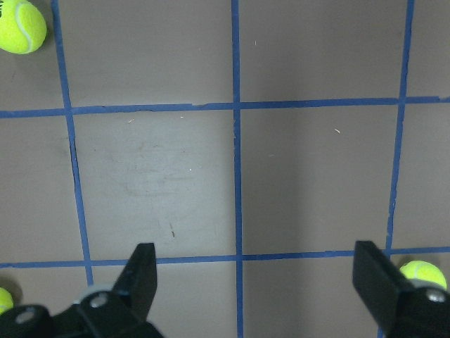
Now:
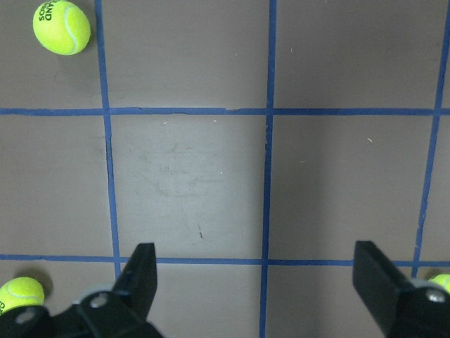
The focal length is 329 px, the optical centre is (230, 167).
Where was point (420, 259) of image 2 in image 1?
[392, 247]
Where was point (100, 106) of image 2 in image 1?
[62, 106]
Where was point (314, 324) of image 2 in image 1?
[292, 318]
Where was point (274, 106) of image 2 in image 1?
[241, 100]
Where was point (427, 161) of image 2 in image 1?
[395, 150]
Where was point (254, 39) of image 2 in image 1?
[217, 33]
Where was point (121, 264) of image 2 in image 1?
[94, 267]
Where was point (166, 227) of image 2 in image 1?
[137, 228]
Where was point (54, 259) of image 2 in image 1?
[22, 266]
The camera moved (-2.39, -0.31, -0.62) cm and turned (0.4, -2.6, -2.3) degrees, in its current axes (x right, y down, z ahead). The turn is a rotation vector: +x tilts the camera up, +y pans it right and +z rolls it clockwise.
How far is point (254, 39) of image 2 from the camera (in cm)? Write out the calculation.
Same point in image 1: (217, 33)
Lens distortion: small
With the camera's turn undone = (217, 33) rotated by (-0.4, 2.6, 2.3) degrees = (237, 36)
Parallax in x = 237 − 254 = -17 px
Pixels from centre = 237 − 230 = 7 px
Depth = (focal length × move right − pixels from centre × move ahead) ÷ parallax = (329 × (-2.39) − 7 × (-0.62)) ÷ (-17) = (-786.31 − (-4.34)) ÷ (-17) = -781.97 ÷ (-17) = 46.0 cm
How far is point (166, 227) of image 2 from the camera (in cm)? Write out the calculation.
Same point in image 1: (137, 228)
Lens distortion: small
With the camera's turn undone = (137, 228) rotated by (-0.4, 2.6, 2.3) degrees = (150, 226)
Parallax in x = 150 − 166 = -16 px
Pixels from centre = 150 − 230 = -80 px
Depth = (focal length × move right − pixels from centre × move ahead) ÷ parallax = (329 × (-2.39) − (-80) × (-0.62)) ÷ (-16) = (-786.31 − 49.6) ÷ (-16) = -835.91 ÷ (-16) = 52.2 cm
